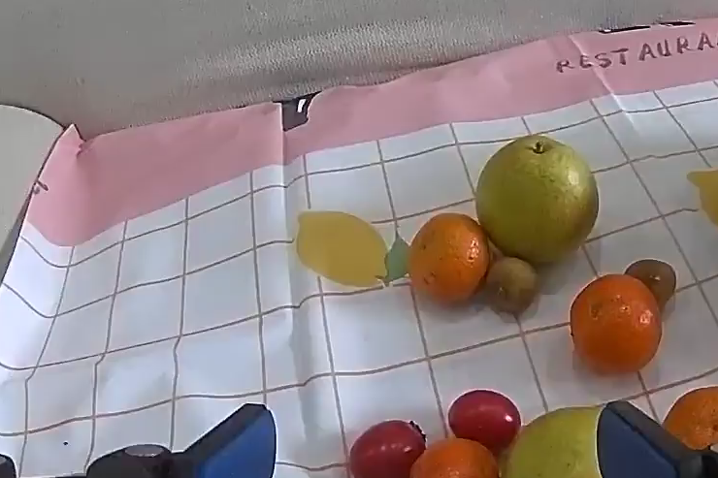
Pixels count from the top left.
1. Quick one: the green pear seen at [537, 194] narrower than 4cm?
nope
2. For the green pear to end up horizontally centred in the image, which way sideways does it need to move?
left
